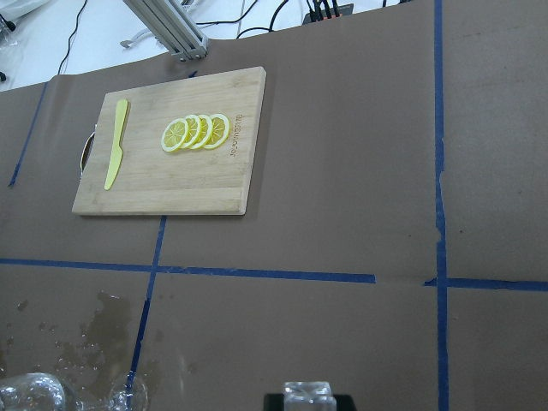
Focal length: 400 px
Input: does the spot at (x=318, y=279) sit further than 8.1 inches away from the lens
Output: Yes.
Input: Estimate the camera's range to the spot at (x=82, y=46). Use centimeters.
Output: Depth: 105.9 centimeters.
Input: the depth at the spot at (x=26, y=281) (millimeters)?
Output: Looks like 688 millimeters.
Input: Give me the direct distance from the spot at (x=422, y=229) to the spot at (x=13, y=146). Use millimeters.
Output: 838 millimeters or so.
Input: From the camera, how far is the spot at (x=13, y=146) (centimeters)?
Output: About 84.2 centimeters.
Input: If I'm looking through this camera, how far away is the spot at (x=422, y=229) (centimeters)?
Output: 46.0 centimeters, roughly.
